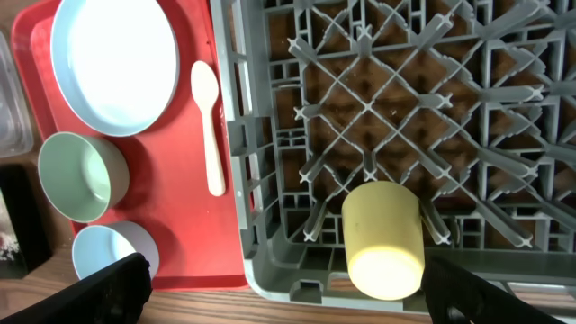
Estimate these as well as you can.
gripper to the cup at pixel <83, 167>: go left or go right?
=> I'm going with left.
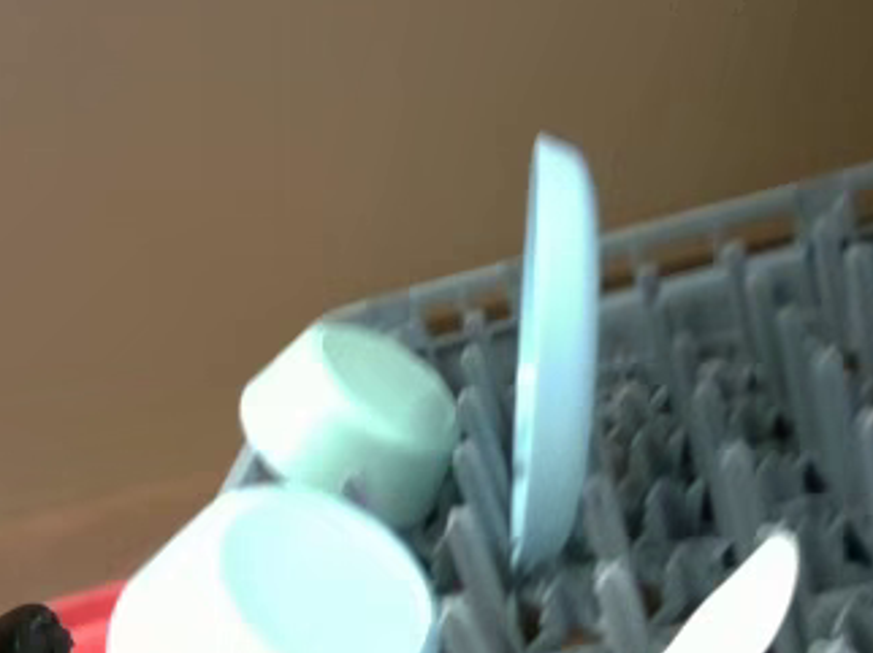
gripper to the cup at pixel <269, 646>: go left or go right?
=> I'm going with left.
